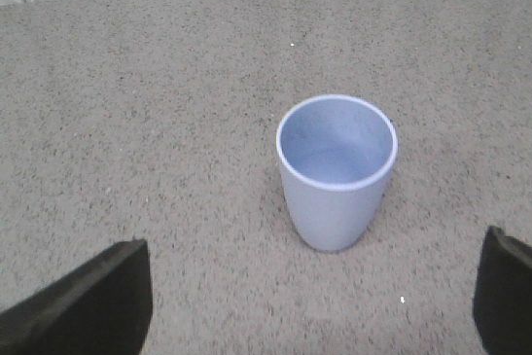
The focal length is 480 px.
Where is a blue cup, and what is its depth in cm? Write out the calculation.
Location: (336, 170)
Endpoints: (328, 95), (353, 243)
Size in the image = sqrt((353 - 328)^2 + (243 - 95)^2) = 150 px
Physical size ≈ 11.3 cm
Distance = focal length * physical size / size in the image = 480 * 11.3 / 150 = 36.2 cm
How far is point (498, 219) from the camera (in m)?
0.391
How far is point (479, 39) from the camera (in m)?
0.541
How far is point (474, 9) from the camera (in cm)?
57.7
